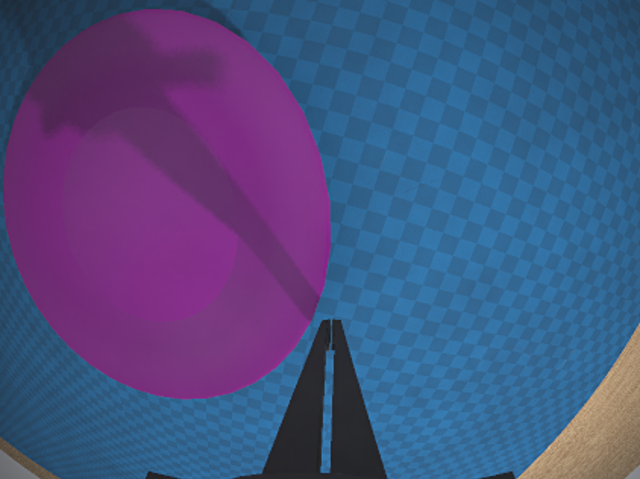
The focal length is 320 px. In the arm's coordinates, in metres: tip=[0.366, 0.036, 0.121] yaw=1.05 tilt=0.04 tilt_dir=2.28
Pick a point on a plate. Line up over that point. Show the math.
Plate: at (167, 205)
Going straight down, the gripper lands at: (332, 301)
Offset right in the picture ≈ -0.088 m
Offset up in the picture ≈ 0.063 m
Picture right, in the arm's axes = (cos(yaw), sin(yaw)) = (cos(1.05), sin(1.05)) = (0.498, 0.867)
Picture up, in the arm's axes = (-sin(yaw), cos(yaw)) = (-0.867, 0.498)
Move = offset right × picture right + offset up × picture up = -0.088 × (0.498, 0.867) + 0.063 × (-0.867, 0.498) = (-0.098, -0.045) m
Goal = tip + move = (0.366, 0.036) + (-0.098, -0.045) = (0.268, -0.009) m
Distance to move = √((-0.098)² + (-0.045)²) = 0.108 m
Lined up before moving (within 0.02 m)? 0.108 ≥ 0.02, so no
